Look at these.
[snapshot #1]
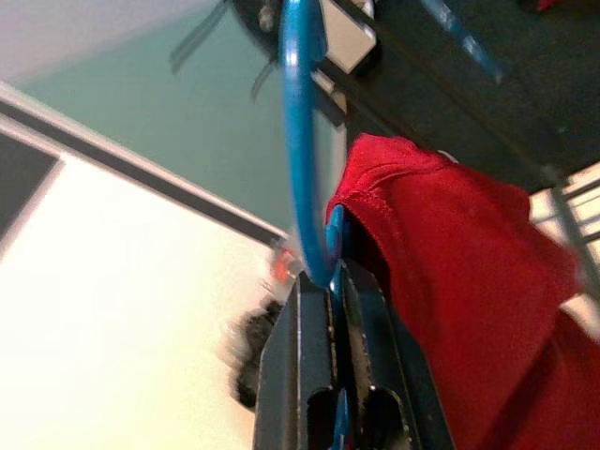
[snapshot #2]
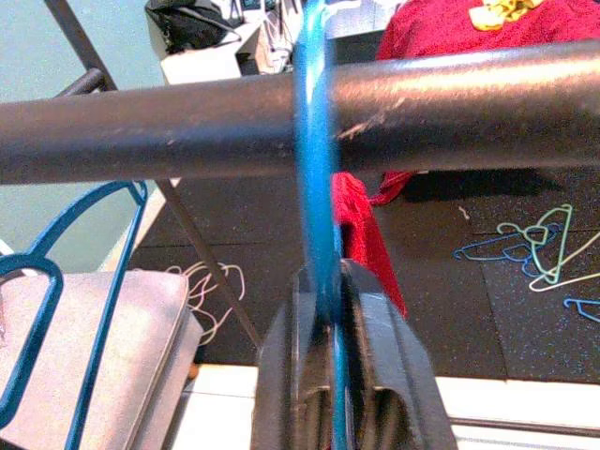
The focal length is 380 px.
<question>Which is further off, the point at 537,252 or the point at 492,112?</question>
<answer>The point at 537,252</answer>
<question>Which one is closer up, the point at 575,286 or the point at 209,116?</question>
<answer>The point at 209,116</answer>
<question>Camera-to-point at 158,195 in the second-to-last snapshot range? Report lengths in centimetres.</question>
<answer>115.6 cm</answer>
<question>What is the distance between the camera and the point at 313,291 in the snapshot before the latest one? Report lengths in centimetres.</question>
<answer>8.3 cm</answer>
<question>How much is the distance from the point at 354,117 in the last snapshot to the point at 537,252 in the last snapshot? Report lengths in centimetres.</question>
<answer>132.0 cm</answer>
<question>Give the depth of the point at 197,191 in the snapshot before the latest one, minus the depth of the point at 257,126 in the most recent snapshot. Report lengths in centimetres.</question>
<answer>116.8 cm</answer>
